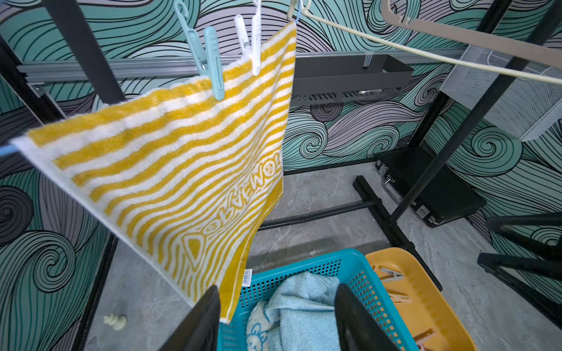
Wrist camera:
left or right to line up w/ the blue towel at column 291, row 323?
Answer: Right
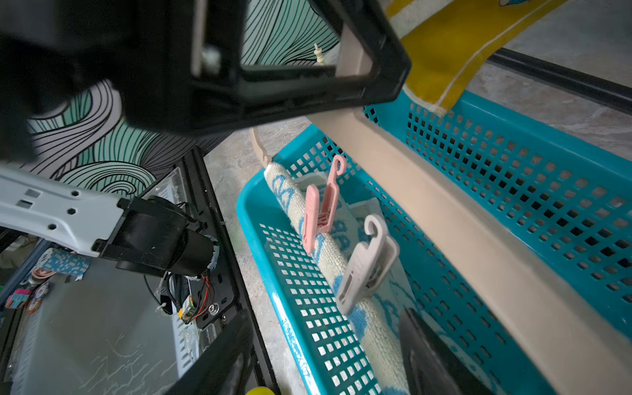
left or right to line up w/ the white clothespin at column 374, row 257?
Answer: Right
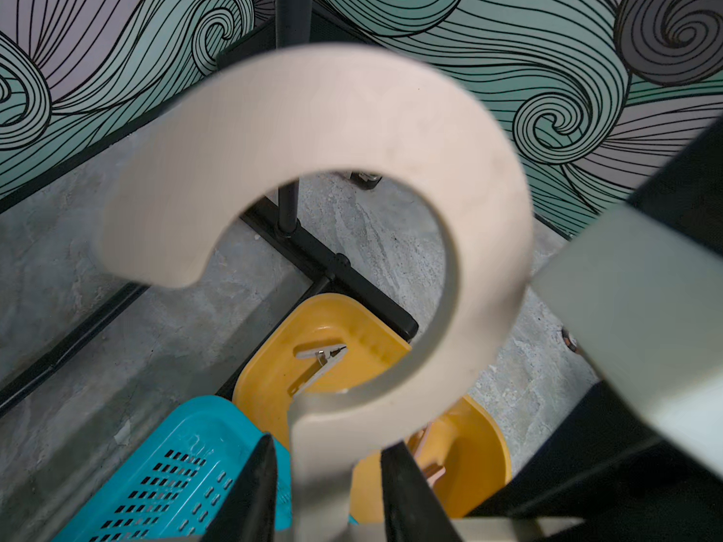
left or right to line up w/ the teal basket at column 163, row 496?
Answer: Left
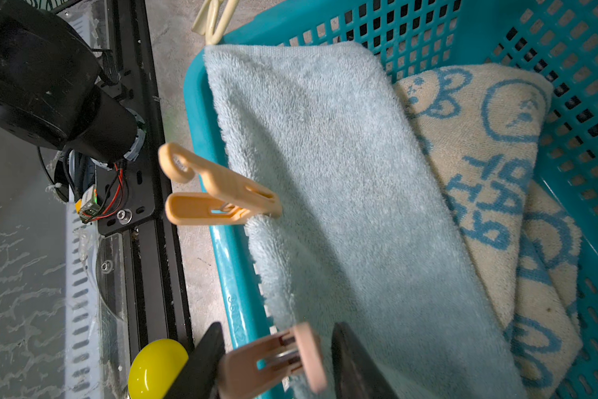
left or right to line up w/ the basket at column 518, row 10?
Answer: Right
